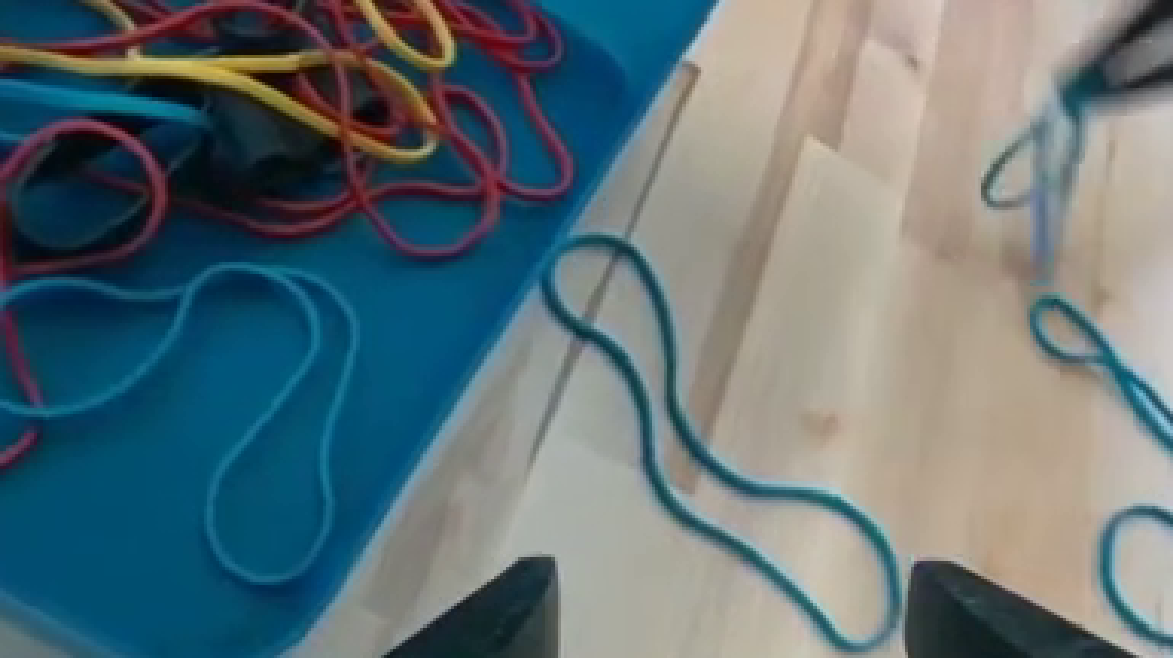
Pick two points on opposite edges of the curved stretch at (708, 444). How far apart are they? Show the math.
Physical span ≈ 14.3 cm
Edges: (548, 261), (881, 641)
Span in pixels = √((881 - 548)² + (641 - 261)²) = 505 px
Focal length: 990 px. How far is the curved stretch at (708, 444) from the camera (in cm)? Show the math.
Distance from the camera = focal length · physical span / span in pixels = 990 · 14.3 / 505 = 28.0 cm
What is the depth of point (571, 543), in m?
0.249
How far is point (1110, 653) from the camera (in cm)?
8.1
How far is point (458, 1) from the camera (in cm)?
30.6
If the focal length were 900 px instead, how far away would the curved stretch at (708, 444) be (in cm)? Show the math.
Distance from the camera = focal length · physical span / span in pixels = 900 · 14.3 / 505 = 25.5 cm
